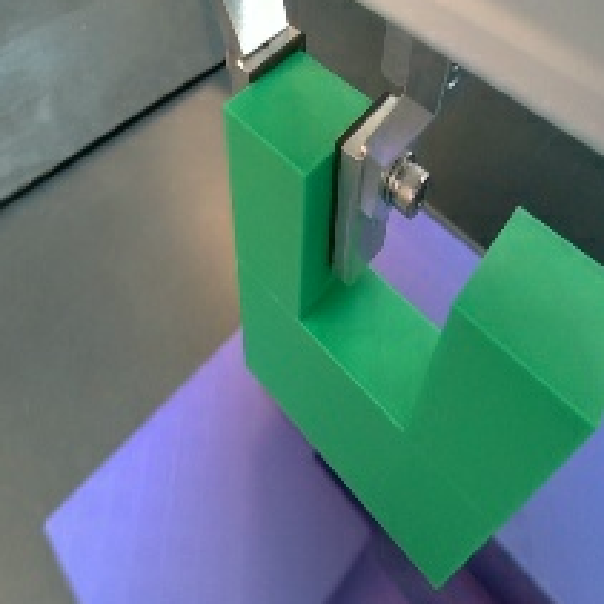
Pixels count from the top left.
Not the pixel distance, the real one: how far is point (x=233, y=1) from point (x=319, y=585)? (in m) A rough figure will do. approximately 0.16 meters
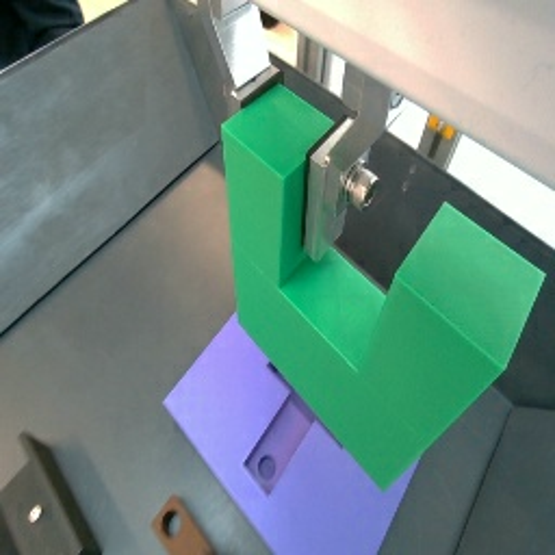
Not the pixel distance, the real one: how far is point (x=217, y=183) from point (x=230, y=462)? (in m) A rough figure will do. approximately 0.35 meters
